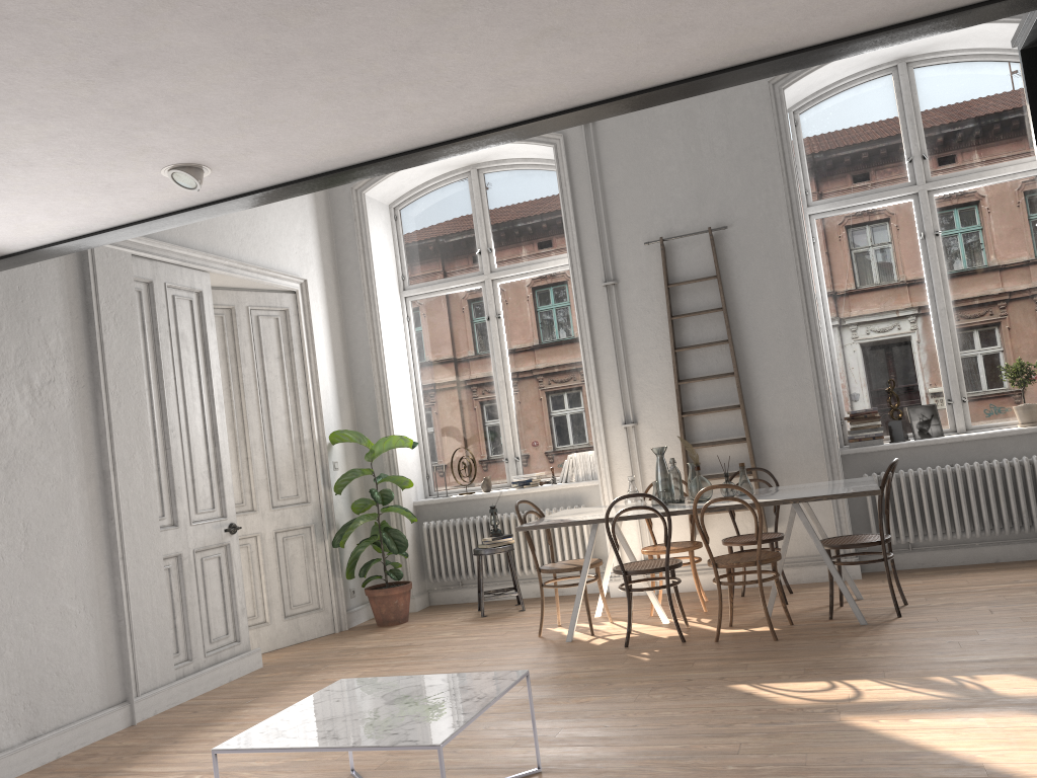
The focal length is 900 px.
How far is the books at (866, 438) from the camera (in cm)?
695.1
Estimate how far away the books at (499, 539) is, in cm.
736.4
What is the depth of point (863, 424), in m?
6.957
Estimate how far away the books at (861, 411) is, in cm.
698.3
